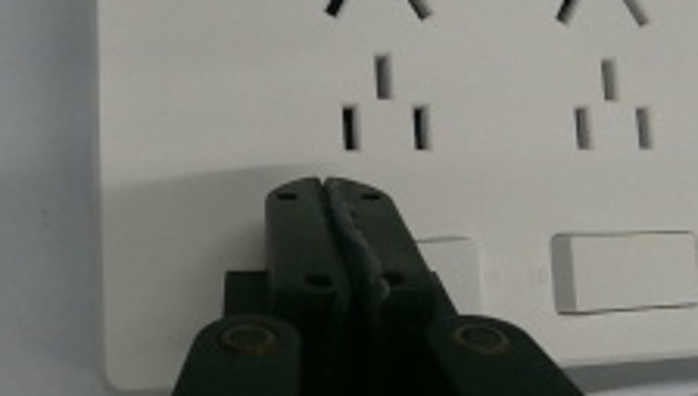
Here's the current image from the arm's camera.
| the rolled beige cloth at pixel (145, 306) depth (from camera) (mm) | Not in frame. |
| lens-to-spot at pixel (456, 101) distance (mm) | 124 |
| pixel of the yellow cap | No yellow cap visible. |
